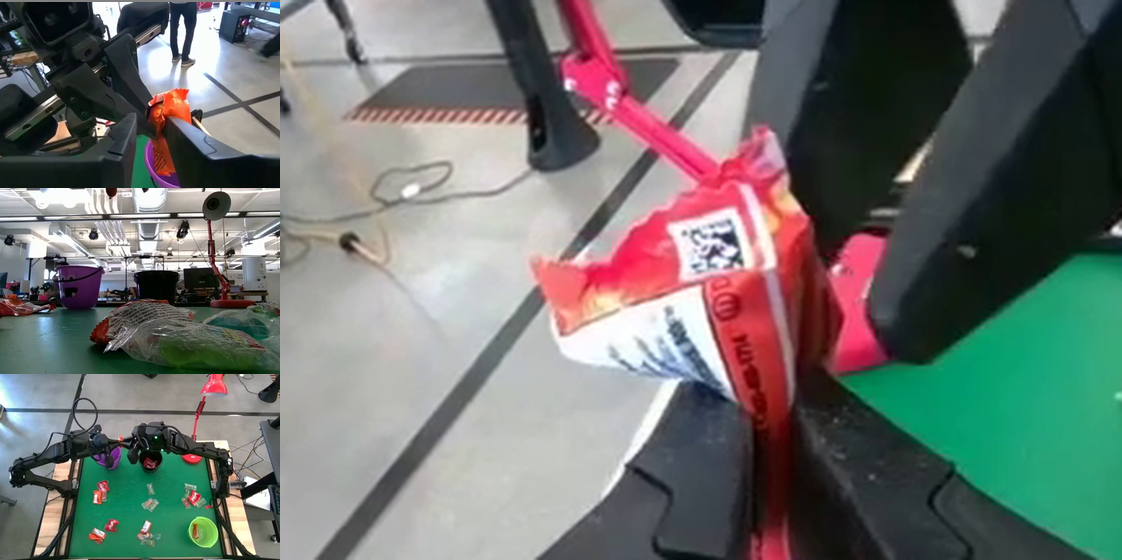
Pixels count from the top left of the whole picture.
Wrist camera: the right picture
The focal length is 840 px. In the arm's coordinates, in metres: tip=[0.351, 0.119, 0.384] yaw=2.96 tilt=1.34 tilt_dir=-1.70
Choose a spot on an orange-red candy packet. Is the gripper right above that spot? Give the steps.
Orange-red candy packet: at (698, 286)
Spot straight below the gripper: (769, 400)
Offset right in the picture ≈ -0.004 m
Offset up in the picture ≈ -0.003 m
Picture right, in the arm's axes = (cos(yaw), sin(yaw)) = (cos(2.96), sin(2.96)) = (-0.984, 0.181)
Picture up, in the arm's axes = (-sin(yaw), cos(yaw)) = (-0.181, -0.984)
Move = offset right × picture right + offset up × picture up = -0.004 × (-0.984, 0.181) + (-0.003) × (-0.181, -0.984) = (0.004, 0.002) m
Target = tip + move = (0.351, 0.119) + (0.004, 0.002) = (0.355, 0.121) m
Distance to move = √(0.004² + 0.002²) = 0.004 m
Lined up (within 0.02 m)? 0.004 < 0.02, so yes
